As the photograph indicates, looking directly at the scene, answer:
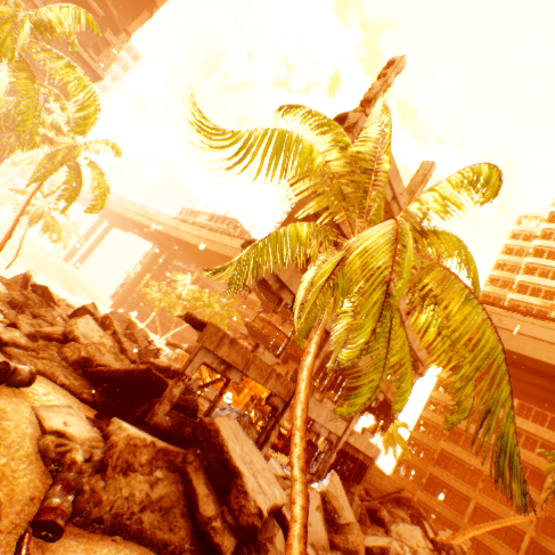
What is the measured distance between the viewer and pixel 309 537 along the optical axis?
1100cm

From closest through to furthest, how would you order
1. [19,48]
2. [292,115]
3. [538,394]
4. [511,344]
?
[292,115]
[19,48]
[511,344]
[538,394]

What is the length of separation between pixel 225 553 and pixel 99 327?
34.1 feet

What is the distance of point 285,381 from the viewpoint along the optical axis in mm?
12906

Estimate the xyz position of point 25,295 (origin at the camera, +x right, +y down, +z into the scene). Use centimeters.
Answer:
(-1093, 79, 1598)

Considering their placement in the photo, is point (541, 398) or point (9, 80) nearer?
point (9, 80)

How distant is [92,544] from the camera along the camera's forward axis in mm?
6647

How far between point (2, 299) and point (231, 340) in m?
10.9

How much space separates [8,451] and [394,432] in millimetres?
35796

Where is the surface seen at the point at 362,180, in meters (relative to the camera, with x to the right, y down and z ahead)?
(1.43, -1.62, 6.08)

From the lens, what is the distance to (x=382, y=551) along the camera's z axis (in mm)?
13277

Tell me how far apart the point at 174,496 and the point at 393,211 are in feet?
41.8

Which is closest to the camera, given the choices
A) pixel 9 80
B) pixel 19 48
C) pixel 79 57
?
pixel 19 48

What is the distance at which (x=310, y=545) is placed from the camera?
35.1 ft

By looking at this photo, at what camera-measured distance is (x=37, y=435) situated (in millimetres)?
7807

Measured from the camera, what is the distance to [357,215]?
22.0ft

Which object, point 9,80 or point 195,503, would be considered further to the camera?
point 9,80

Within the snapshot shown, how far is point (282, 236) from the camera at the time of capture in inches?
222

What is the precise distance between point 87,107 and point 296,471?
12722 millimetres

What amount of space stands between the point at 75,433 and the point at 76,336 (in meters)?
6.10

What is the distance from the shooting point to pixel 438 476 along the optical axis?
4014cm

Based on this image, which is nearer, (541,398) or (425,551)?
(425,551)

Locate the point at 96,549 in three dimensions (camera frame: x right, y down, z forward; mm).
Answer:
(-3237, 4874, 6559)
